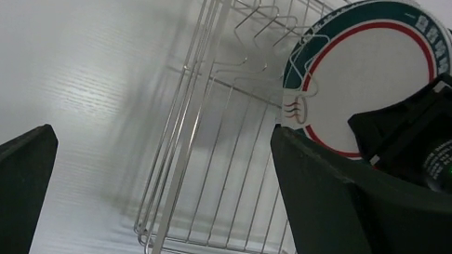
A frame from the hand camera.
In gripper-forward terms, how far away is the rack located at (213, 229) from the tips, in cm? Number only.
8.0

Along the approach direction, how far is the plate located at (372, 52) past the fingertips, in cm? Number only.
20.1

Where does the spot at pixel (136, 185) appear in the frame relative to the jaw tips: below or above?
Below

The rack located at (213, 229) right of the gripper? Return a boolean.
True

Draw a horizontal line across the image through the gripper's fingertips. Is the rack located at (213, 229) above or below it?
Below

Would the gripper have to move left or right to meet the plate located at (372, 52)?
right

